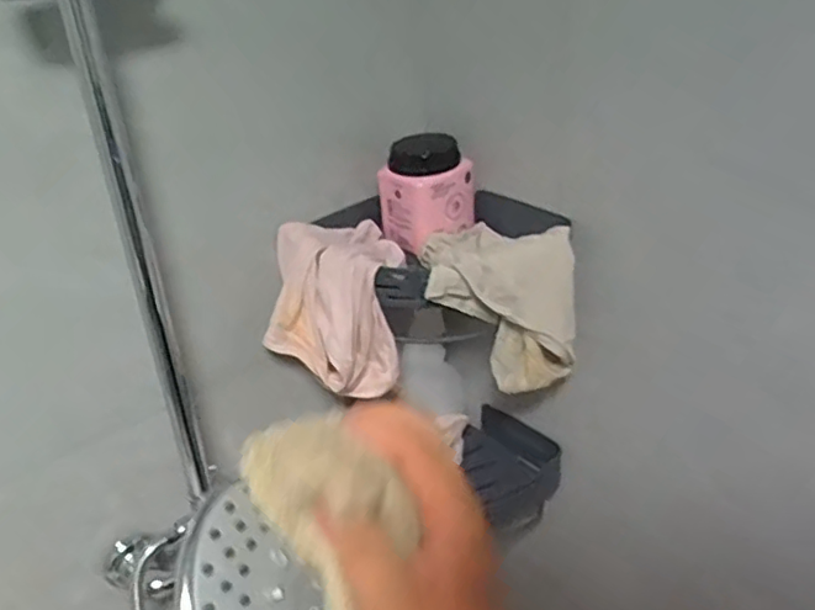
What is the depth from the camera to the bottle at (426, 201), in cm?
79.1
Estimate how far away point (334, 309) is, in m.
0.694
